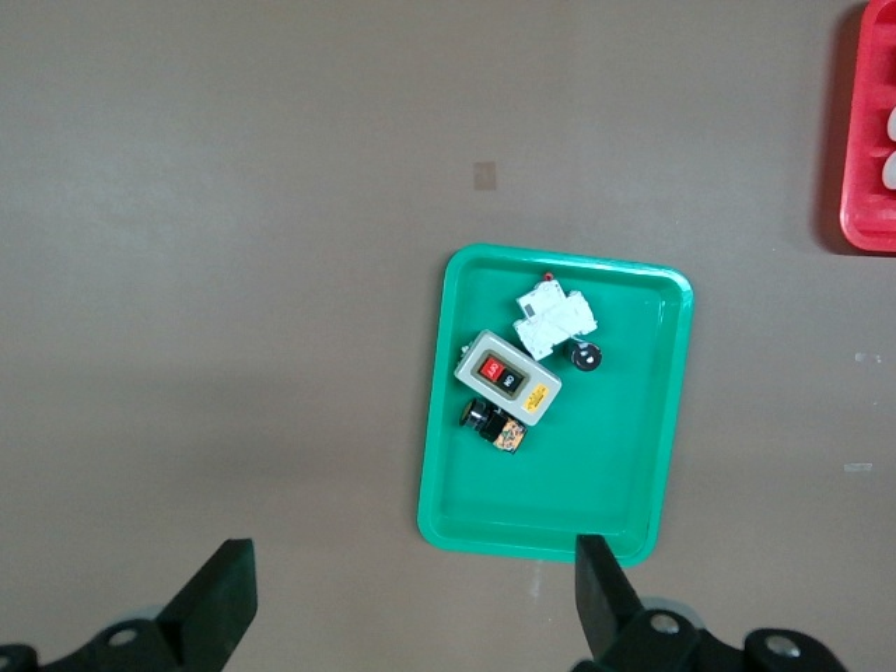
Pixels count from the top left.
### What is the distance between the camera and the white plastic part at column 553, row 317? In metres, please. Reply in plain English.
Maybe 0.557 meters.

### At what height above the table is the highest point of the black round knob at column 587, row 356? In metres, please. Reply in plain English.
It reaches 0.053 meters.

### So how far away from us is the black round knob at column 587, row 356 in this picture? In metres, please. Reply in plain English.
Somewhere near 0.544 meters.

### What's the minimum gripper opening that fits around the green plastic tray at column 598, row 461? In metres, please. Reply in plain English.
Close to 0.260 meters.

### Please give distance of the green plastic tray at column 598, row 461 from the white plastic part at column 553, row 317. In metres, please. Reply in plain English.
It comes to 0.177 meters.

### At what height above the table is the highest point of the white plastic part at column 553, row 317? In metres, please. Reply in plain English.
It reaches 0.036 meters.

